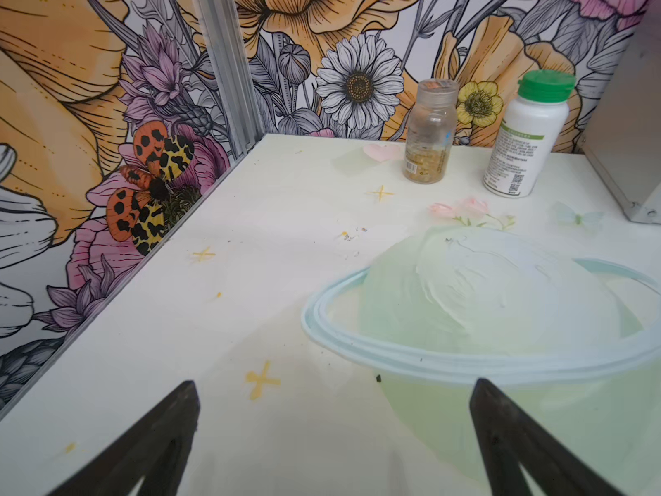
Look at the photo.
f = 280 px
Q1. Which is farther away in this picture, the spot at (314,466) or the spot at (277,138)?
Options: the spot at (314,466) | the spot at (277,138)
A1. the spot at (277,138)

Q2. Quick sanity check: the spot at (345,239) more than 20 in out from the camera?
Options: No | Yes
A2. No

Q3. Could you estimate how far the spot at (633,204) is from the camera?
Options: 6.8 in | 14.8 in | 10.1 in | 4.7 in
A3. 10.1 in

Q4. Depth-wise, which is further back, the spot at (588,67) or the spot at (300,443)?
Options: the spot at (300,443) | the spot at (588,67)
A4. the spot at (588,67)

